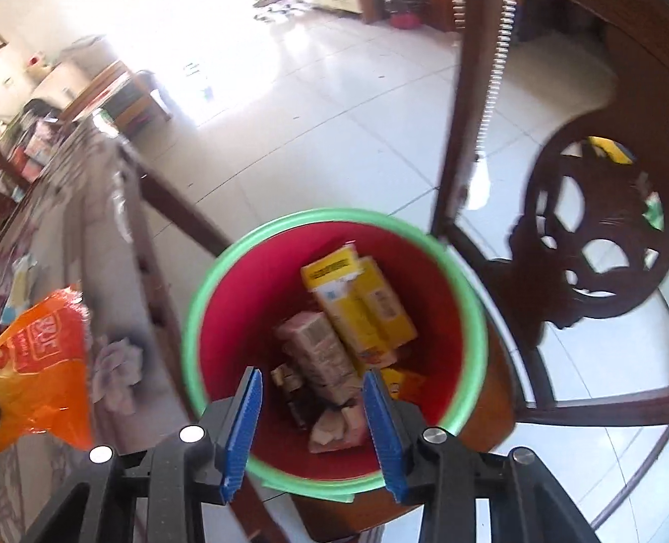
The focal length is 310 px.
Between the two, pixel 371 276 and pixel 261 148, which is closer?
pixel 371 276

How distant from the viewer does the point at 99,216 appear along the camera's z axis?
259 millimetres

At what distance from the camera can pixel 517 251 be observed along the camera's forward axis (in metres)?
0.32

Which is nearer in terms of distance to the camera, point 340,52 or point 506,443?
point 506,443

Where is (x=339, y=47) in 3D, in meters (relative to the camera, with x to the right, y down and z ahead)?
(0.062, -1.450, 1.610)

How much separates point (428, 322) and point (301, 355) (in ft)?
0.48

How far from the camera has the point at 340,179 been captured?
1.15 m

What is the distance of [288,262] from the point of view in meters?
0.32

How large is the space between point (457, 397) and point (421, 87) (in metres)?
1.53

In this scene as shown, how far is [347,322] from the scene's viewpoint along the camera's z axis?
1.079 feet

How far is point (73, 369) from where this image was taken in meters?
0.10

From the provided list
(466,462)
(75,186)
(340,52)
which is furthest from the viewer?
(340,52)

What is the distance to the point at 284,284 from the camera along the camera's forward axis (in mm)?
344

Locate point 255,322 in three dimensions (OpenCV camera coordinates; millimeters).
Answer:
(-89, 57, 342)

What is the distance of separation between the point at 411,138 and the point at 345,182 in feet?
1.15

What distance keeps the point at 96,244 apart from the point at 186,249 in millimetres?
1014

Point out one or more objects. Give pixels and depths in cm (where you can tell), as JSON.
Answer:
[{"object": "pinkish packet", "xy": [319, 359], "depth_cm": 33.2}, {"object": "bag", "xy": [40, 364]}, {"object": "carved wooden chair", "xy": [597, 243]}]

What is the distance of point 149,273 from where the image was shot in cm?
26.0
